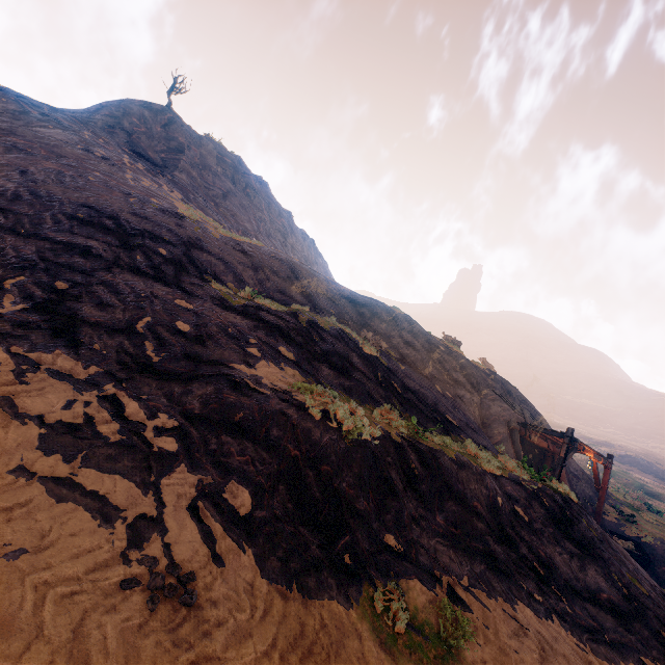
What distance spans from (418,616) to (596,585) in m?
5.40

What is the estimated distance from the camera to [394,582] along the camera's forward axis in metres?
4.68

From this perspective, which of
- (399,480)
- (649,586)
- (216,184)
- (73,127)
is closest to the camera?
(399,480)

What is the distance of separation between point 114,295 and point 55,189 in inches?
314

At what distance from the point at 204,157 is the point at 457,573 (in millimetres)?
35012

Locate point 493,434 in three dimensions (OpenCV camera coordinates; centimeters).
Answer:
(739, 471, 1530)

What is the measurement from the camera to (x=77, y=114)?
79.9ft

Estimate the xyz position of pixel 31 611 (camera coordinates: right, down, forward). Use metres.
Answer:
(-2.32, 2.16, 2.57)

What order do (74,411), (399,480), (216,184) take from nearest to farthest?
(74,411) < (399,480) < (216,184)

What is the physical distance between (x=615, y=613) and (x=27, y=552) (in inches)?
392

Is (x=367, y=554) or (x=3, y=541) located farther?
(x=367, y=554)

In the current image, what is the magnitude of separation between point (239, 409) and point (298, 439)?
1115mm

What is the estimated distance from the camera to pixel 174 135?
95.5ft

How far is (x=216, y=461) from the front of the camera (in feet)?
16.0

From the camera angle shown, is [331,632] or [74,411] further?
[74,411]

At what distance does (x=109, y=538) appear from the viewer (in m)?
3.35

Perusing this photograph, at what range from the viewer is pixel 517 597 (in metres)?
5.75

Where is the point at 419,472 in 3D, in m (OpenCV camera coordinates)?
(1.78, 2.87, 6.82)

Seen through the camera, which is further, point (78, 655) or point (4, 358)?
point (4, 358)

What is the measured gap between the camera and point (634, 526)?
1725 centimetres

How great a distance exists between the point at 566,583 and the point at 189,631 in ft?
24.7

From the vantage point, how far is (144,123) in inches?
1104

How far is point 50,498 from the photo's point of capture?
11.3ft
